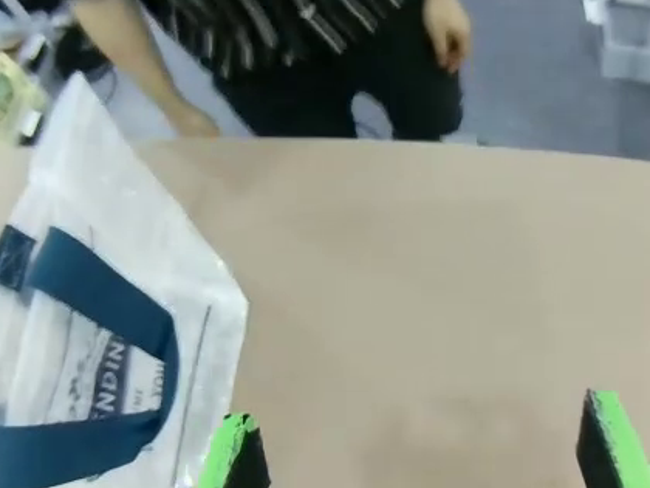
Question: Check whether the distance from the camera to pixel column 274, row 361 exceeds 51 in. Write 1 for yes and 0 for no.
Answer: 0

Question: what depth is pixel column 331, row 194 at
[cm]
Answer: about 61.9 cm

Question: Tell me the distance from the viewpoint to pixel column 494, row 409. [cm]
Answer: about 47.6 cm

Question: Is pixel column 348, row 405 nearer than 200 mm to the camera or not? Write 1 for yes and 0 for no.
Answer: 0

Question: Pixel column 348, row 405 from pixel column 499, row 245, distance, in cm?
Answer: about 21.5 cm

